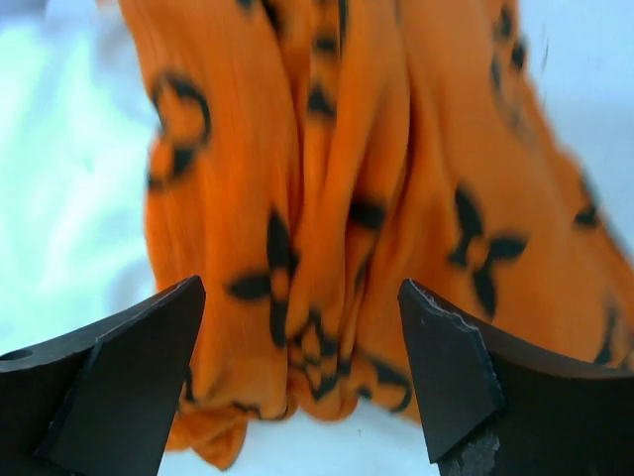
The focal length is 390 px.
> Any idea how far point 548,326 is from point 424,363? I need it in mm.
154
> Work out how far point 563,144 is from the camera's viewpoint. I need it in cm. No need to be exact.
26
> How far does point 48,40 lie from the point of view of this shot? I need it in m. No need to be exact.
0.35
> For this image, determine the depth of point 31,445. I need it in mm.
63
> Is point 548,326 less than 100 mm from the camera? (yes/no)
No.
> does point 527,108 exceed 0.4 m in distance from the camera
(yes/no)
No.
